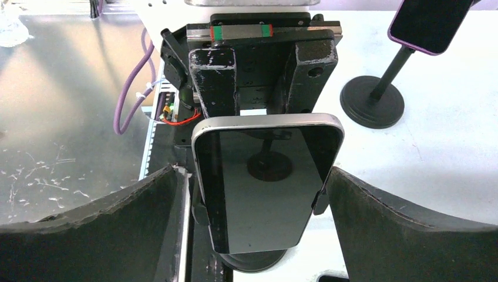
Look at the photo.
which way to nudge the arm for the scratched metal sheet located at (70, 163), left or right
left
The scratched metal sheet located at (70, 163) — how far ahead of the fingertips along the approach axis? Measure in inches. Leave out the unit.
5.6
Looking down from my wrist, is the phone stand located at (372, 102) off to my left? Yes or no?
No
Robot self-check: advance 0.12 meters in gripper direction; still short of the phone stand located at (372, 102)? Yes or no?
Yes
